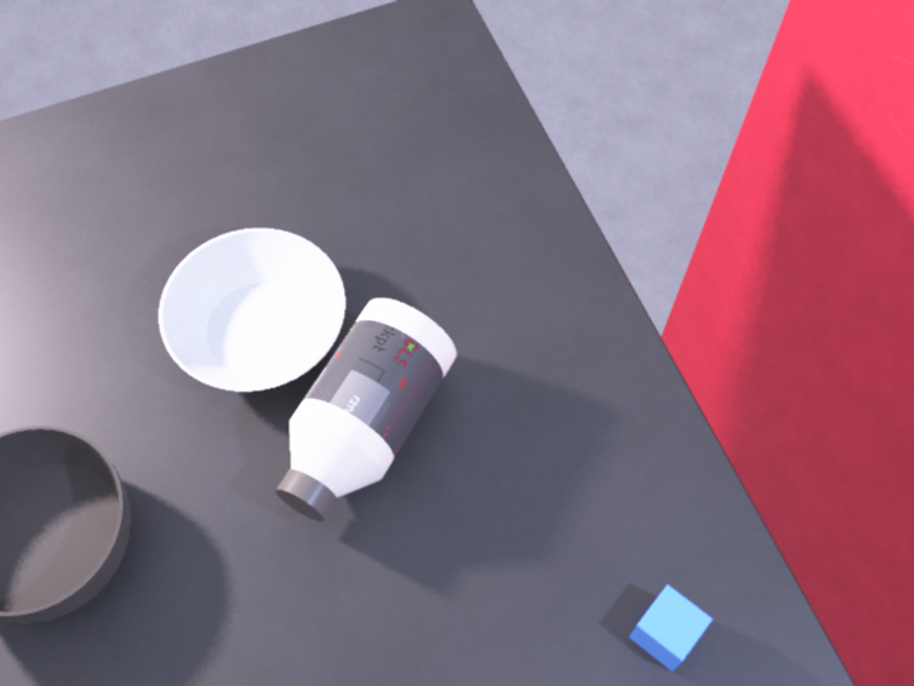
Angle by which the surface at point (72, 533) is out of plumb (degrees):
90°
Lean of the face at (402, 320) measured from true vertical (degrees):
89°
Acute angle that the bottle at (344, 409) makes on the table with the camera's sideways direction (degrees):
61°
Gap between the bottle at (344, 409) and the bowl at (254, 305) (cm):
0.6 centimeters
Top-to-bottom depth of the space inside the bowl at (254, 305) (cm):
2.6 centimeters
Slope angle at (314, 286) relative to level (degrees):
49°
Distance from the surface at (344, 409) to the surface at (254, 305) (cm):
12.5 centimeters
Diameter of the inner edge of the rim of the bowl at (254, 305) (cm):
10.4 centimeters
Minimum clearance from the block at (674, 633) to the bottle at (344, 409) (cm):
15.0 centimeters
